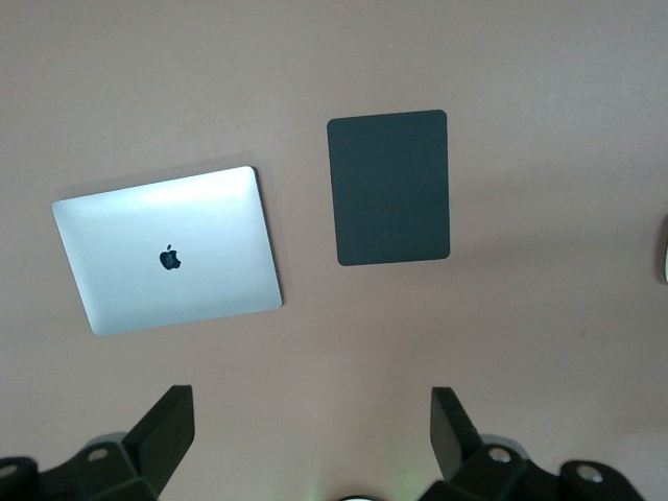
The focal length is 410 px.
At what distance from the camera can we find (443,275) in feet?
1.971

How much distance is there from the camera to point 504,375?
0.634 metres

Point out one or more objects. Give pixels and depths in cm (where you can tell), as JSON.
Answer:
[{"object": "mouse", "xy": [667, 268]}, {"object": "closed silver laptop", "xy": [169, 251], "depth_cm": 59.4}]

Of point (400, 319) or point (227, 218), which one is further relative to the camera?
point (400, 319)

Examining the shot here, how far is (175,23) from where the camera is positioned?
0.535 m

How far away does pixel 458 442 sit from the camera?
116 mm

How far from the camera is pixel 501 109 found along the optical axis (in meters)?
0.548

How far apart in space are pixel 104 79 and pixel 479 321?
64.1cm

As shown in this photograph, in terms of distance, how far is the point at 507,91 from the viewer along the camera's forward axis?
0.543 meters

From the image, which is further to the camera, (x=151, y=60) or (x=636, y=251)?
(x=636, y=251)

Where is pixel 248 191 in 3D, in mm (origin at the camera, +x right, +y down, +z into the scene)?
(-125, -90, 570)

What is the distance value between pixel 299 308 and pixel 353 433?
233mm

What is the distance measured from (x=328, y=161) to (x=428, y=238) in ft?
0.596

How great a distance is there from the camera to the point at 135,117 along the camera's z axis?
56.3cm

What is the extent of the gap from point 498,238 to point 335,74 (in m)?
0.325

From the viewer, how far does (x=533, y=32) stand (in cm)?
52.7

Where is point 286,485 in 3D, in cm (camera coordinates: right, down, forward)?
(-8.7, 39.6, 68.9)

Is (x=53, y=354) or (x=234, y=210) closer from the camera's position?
(x=234, y=210)
